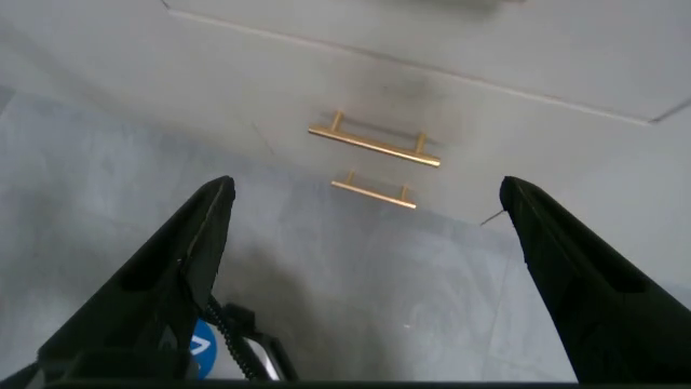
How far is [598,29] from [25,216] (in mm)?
1174

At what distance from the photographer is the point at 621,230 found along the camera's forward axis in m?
0.401

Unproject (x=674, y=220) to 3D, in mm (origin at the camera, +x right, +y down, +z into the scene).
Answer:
(315, 24, 333)

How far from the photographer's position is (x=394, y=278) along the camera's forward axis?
29.87 inches

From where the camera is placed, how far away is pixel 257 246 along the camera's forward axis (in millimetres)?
798

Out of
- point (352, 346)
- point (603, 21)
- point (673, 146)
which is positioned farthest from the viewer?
point (352, 346)

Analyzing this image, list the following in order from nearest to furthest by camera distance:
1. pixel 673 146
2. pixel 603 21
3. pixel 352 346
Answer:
1. pixel 603 21
2. pixel 673 146
3. pixel 352 346

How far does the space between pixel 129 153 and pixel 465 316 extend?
0.883 m

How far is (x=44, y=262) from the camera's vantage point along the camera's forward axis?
84.6 centimetres

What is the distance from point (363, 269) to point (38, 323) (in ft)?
2.524

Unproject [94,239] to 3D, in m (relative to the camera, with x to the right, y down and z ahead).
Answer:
(-0.600, 0.106, 0.844)

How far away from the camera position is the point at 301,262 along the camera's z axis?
2.570 feet

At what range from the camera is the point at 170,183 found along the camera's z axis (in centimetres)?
85.5

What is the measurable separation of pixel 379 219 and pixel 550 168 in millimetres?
497

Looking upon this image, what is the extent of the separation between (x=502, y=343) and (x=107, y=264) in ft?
2.939

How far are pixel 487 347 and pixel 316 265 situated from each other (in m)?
0.387

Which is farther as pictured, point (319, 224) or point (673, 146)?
point (319, 224)

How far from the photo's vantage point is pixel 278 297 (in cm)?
77.1

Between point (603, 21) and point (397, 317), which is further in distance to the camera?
point (397, 317)

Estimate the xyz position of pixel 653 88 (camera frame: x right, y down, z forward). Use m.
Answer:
(0.166, -0.057, 0.186)

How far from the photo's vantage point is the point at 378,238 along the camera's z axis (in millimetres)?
782

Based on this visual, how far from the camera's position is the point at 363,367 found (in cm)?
72.1

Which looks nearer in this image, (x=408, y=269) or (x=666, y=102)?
(x=666, y=102)
